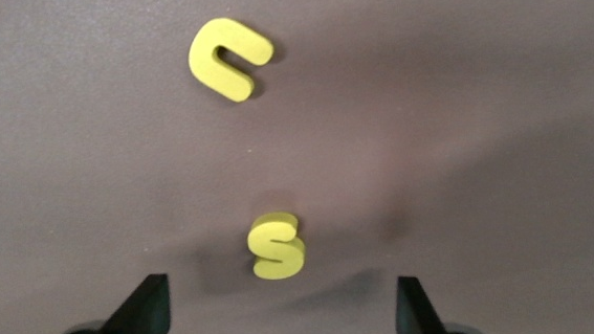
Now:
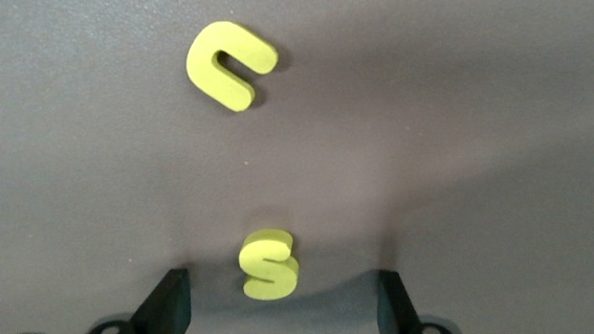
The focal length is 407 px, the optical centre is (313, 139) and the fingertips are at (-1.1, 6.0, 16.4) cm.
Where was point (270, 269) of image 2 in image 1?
[277, 250]
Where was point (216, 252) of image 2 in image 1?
[225, 236]
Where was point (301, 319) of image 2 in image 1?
[310, 298]
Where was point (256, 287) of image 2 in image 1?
[265, 267]
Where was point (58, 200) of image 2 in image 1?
[75, 196]
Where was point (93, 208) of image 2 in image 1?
[108, 202]
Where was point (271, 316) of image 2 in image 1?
[281, 296]
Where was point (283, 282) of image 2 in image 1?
[290, 261]
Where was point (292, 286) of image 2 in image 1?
[300, 265]
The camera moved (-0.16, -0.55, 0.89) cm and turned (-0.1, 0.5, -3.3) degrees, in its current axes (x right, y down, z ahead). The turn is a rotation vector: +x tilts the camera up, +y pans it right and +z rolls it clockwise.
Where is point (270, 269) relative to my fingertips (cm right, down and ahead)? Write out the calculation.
Same point in image 1: (277, 250)
Lens distortion: small
Without the rotation = (277, 250) rotated by (0.1, -0.5, 3.3) degrees = (267, 247)
Disparity in y = 247 − 269 = -22 px
Pixels from centre = 247 − 139 = 108 px
Depth = (focal length × move down − pixels from centre × move ahead) ÷ disparity = (407 × (-0.55) − 108 × 0.89) ÷ (-22) = (-223.85 − 96.12) ÷ (-22) = -319.97 ÷ (-22) = 14.5 cm
Right of the camera = (x − centre x) × depth ÷ focal length = (270 − 313) × 14.5 ÷ 407 = -1.5 cm
Down from the camera = (y − centre y) × depth ÷ focal length = (269 − 139) × 14.5 ÷ 407 = 4.6 cm
From the fingertips = (right, down, depth) − fingertips = (-1.5, 4.6, 14.5) − (-1.1, 6.0, 16.4) = (-0.4, -1.4, -1.9) cm
Would the fingertips close on that exact spot? maybe
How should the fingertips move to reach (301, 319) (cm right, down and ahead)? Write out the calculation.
Same point in image 1: (310, 298)
Lens distortion: small
Without the rotation = (310, 298) rotated by (0.1, -0.5, 3.3) degrees = (297, 297)
Disparity in y = 297 − 319 = -22 px
Pixels from centre = 297 − 139 = 158 px
Depth = (focal length × move down − pixels from centre × move ahead) ÷ disparity = (407 × (-0.55) − 158 × 0.89) ÷ (-22) = (-223.85 − 140.62) ÷ (-22) = -364.47 ÷ (-22) = 16.6 cm
Right of the camera = (x − centre x) × depth ÷ focal length = (301 − 313) × 16.6 ÷ 407 = -0.5 cm
Down from the camera = (y − centre y) × depth ÷ focal length = (319 − 139) × 16.6 ÷ 407 = 7.3 cm
From the fingertips = (right, down, depth) − fingertips = (-0.5, 7.3, 16.6) − (-1.1, 6.0, 16.4) = (0.6, 1.3, 0.2) cm
Would the fingertips close on that exact spot? maybe
